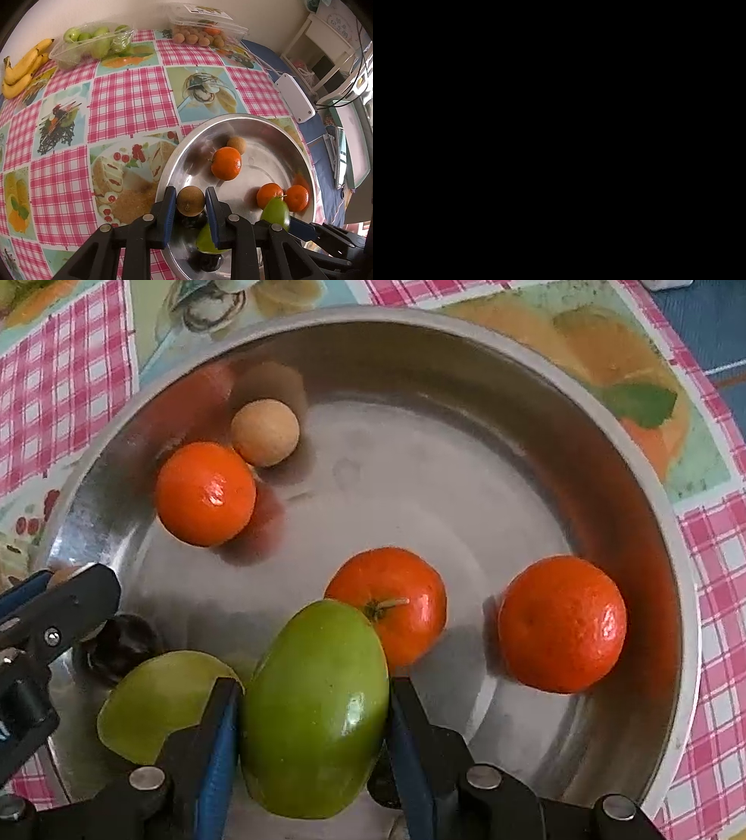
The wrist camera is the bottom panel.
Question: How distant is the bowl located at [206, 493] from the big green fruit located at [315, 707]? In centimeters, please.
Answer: Approximately 8.2 cm

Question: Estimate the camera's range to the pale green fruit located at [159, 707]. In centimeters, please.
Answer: Approximately 13.7 cm

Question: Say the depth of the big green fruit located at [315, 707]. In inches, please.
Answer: Approximately 4.0 in

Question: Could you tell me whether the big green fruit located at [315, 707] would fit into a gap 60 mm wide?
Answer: Yep

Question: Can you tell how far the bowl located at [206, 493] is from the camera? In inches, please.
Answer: Approximately 5.9 in

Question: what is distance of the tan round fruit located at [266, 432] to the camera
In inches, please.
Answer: Approximately 6.3 in

